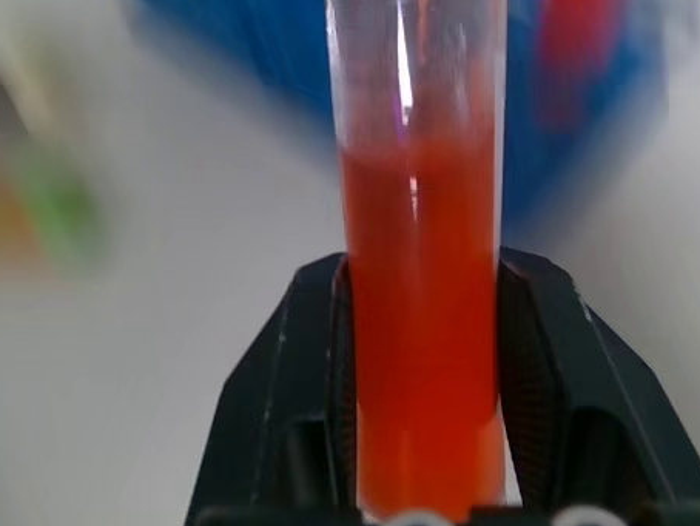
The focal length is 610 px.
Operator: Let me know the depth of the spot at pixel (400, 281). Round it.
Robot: 9 cm.
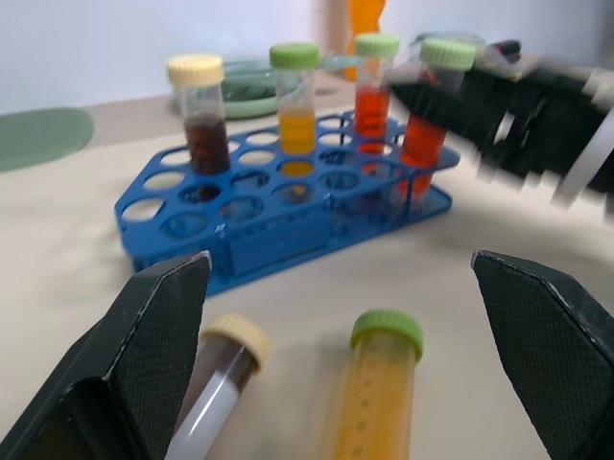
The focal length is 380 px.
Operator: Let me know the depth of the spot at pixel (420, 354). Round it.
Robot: 17 cm.
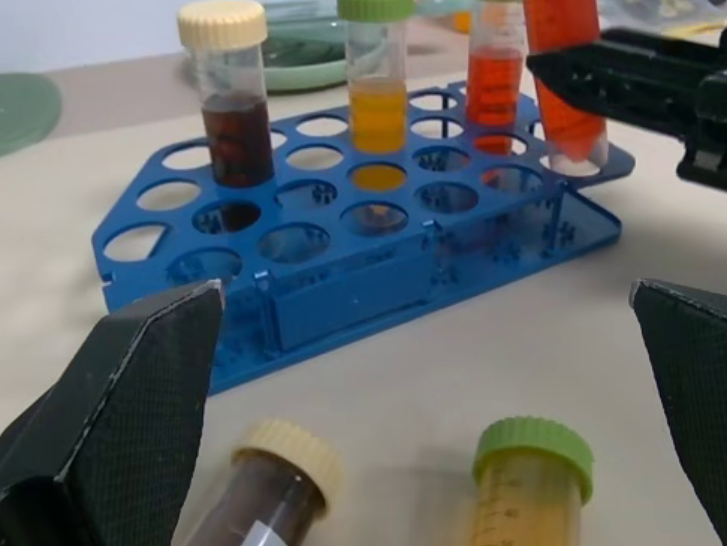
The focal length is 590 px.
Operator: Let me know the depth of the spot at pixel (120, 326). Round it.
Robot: 8 cm.
